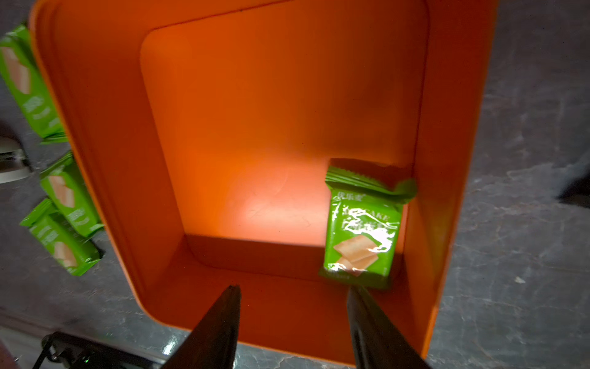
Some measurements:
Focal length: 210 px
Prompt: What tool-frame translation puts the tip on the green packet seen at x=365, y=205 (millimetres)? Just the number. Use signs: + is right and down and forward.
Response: (+46, -17, +48)

